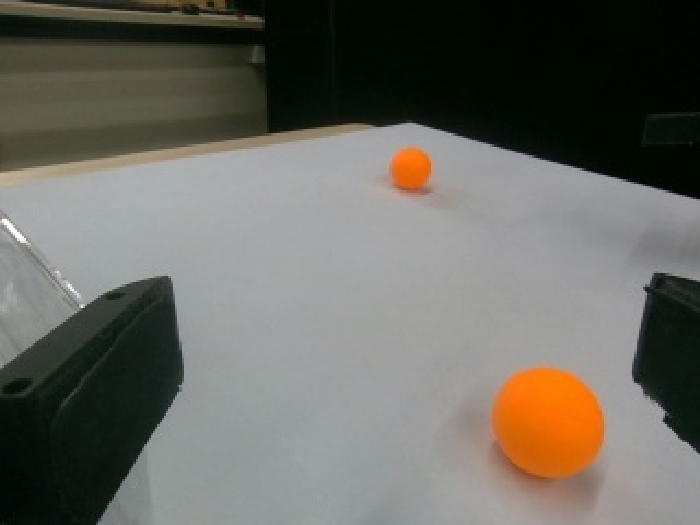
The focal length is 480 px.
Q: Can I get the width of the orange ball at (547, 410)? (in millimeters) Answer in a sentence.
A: A gripper closing on the orange ball at (547, 410) needs an opening of about 38 millimetres.
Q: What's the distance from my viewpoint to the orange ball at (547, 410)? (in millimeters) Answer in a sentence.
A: From the viewpoint of this photo, the orange ball at (547, 410) is 169 millimetres away.
